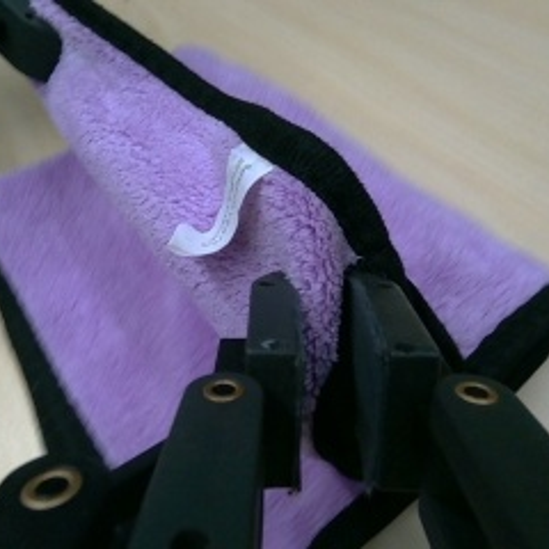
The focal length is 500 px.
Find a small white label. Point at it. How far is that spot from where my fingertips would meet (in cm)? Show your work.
Where the fingertips would meet: pixel (310, 303), depth: about 11.2 cm
Small white label: pixel (229, 207), depth: about 10.6 cm
Ahead = object depth - fingertip depth = 10.6 - 11.2 = -0.6 cm
Right of the fingertips: about -1.8 cm
Down from the fingertips: about -2.1 cm
Straight-line distance = sqrt(ahead^2 + right^2 + down^2) = sqrt((-0.6)^2 + (-1.8)^2 + (-2.1)^2) = 2.8 cm
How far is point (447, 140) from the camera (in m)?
0.22
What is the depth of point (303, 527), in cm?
11.4
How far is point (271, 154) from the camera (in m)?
0.11
